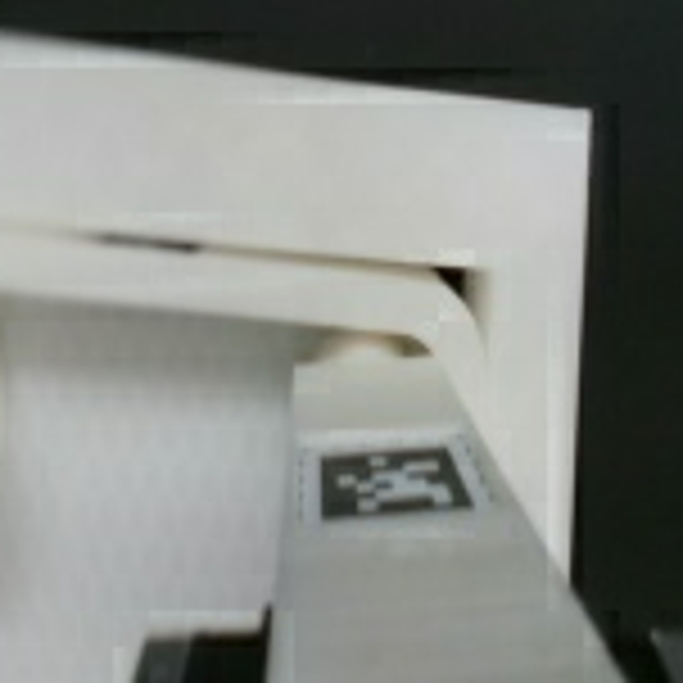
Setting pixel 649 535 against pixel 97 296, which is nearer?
pixel 97 296

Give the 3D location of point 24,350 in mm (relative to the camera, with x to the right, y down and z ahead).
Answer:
(-75, 1, 173)

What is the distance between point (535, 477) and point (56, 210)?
0.105 meters

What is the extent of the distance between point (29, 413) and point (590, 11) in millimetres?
147

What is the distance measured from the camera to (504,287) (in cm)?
15.2

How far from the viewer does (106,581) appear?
0.179 metres

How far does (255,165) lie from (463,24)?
0.059 m

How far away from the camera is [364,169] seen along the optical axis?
150mm

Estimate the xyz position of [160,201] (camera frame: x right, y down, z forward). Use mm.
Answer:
(-37, -16, 149)

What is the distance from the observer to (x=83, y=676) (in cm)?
18.1

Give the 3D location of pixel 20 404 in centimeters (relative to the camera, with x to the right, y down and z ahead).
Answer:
(-7.6, 0.8, 17.5)

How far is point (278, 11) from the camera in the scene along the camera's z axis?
0.568 feet

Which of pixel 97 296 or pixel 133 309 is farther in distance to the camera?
pixel 133 309

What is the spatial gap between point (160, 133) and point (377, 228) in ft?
0.151

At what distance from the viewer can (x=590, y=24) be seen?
0.175 m

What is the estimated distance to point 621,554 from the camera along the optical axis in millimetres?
185

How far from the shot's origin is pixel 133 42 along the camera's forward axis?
0.567 ft

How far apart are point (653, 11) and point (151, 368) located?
134mm

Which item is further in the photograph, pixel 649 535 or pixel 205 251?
pixel 649 535

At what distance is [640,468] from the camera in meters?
0.184
